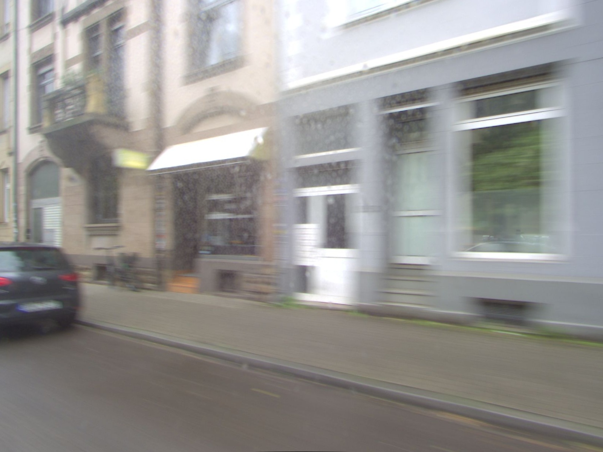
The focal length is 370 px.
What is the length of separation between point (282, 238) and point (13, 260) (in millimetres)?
4392

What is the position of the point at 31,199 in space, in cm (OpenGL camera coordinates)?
(-1001, 95, -1370)

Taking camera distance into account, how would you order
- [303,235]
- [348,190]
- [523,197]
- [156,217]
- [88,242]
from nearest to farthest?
[523,197] < [348,190] < [303,235] < [156,217] < [88,242]

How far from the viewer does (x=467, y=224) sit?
19.7 feet

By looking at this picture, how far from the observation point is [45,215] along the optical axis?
13.1 m

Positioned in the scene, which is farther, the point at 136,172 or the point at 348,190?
the point at 136,172

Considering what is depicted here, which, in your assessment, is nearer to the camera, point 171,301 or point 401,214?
point 401,214

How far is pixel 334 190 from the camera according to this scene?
7.09 metres

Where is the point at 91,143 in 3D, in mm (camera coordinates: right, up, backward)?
(-6133, 2307, -10817)

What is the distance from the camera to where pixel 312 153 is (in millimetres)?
7722

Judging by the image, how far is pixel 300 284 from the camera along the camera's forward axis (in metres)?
7.57

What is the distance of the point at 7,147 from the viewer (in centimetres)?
1458

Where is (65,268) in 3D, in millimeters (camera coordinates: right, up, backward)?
(-3876, -673, -6040)

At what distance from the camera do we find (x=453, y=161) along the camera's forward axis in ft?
19.3

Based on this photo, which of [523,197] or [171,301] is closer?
[523,197]

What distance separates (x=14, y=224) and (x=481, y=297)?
1622 centimetres

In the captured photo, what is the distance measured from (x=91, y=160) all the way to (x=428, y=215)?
9701 mm

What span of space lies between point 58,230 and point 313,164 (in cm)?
1025

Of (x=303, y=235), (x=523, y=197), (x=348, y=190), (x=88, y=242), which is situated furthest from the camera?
(x=88, y=242)

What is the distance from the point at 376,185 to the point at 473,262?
1979mm

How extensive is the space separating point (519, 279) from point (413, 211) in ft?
7.52

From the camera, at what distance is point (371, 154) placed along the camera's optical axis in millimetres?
6524

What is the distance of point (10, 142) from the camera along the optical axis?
14306 mm
